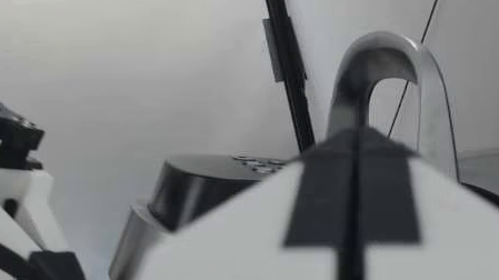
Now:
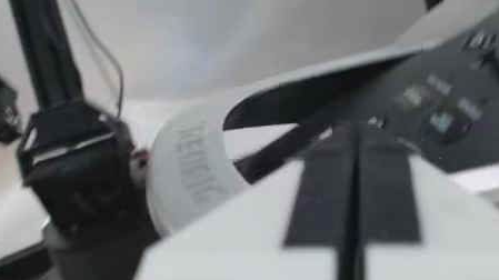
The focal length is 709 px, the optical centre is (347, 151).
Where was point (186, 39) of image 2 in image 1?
[95, 256]
